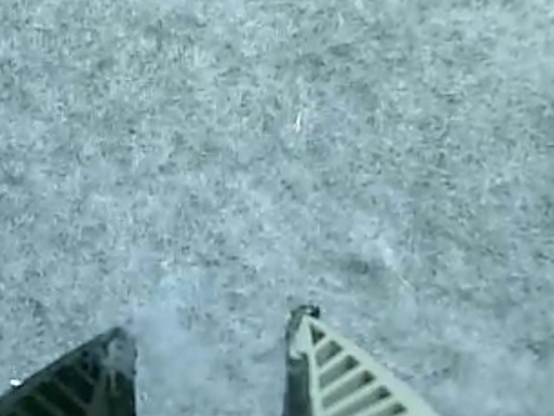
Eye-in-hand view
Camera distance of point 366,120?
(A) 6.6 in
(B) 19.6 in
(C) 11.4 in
(A)
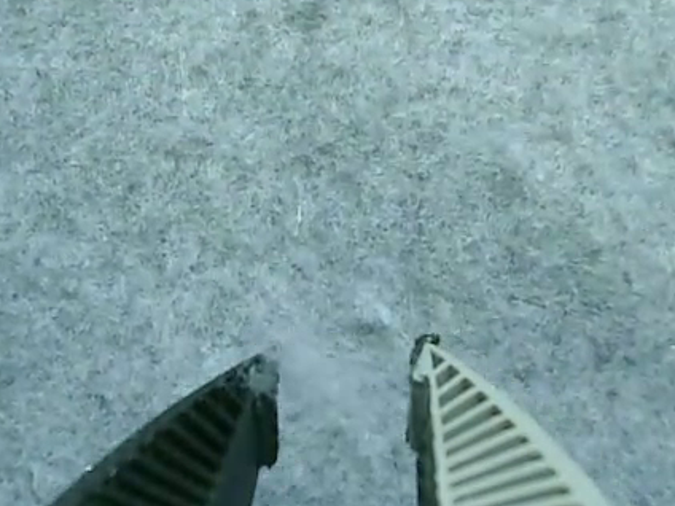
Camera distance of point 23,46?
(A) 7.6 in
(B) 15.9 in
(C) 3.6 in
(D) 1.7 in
(A)
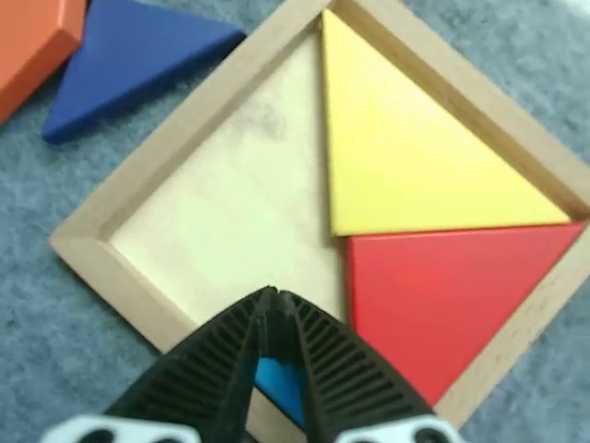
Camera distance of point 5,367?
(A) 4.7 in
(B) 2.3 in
(A)
